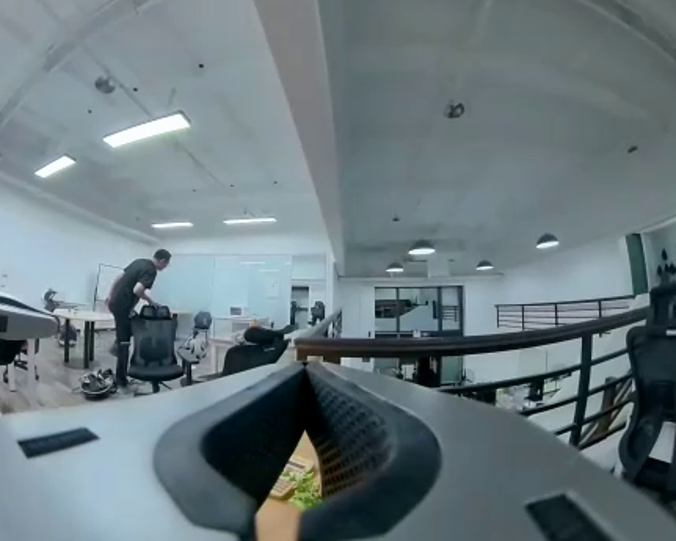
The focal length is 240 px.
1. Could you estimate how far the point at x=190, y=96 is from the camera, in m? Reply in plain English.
I'd say 2.20 m.
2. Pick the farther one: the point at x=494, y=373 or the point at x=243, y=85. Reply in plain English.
Looks like the point at x=494, y=373.
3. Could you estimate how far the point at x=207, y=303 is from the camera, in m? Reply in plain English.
I'd estimate 5.23 m.
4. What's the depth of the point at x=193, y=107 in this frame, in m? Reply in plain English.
Its depth is about 2.39 m.
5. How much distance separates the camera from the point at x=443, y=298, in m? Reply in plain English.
I'd say 7.03 m.
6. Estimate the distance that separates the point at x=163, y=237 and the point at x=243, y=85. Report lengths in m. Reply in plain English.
Close to 5.24 m.
